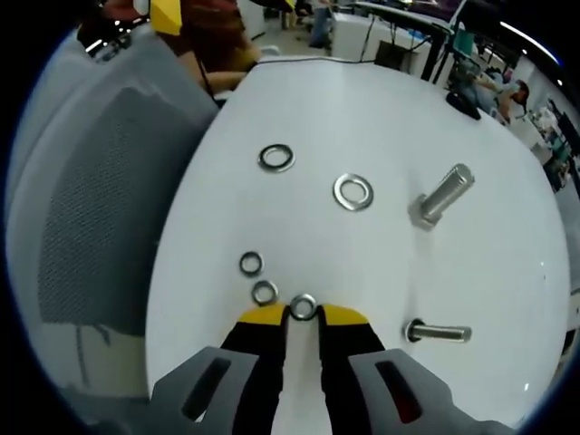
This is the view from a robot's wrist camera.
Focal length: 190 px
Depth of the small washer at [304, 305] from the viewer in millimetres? 124 millimeters
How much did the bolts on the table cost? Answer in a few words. Can't tell from the photo.
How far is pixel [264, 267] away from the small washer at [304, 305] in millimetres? 39 millimeters
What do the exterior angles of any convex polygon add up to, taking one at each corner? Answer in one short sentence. They add up to 360 degrees.
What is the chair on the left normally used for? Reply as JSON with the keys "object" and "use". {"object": "chair", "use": "sitting on"}
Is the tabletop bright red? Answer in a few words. No, it's white.
